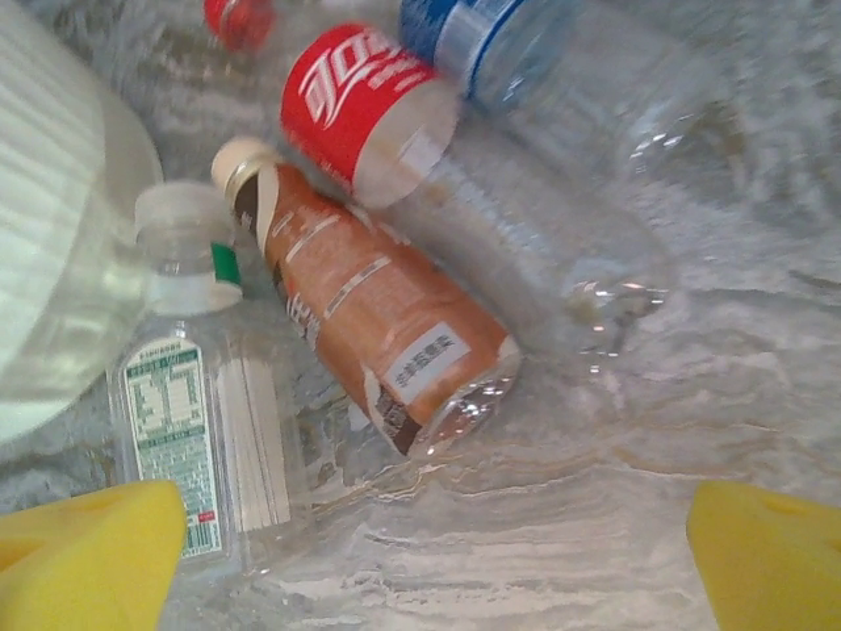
**Question:** Would a 40 millimeters advance of the gripper leave its fingertips short of the spot where they're even with the bottle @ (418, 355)? (Y/N)
**Answer:** Y

**Question:** The green-and-white label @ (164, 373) is where the bottle has to end up. Which way does it move, left or right?
**Answer:** left

**Question:** Can you tell me whether moving the gripper 140 millimeters forward would bring its fingertips beyond the green-and-white label? (Y/N)
**Answer:** Y

